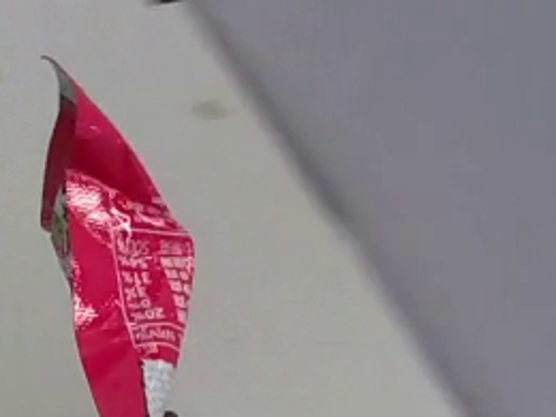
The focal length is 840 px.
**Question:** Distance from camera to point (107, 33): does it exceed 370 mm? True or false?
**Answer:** True.

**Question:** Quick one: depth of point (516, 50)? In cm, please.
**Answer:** About 66.3 cm.

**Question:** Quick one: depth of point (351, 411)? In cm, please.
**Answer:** About 71.4 cm.

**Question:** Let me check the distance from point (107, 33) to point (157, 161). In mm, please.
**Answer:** About 173 mm.

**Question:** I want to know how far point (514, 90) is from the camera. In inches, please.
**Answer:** About 26.4 in.

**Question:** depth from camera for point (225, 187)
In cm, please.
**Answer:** About 82.0 cm.

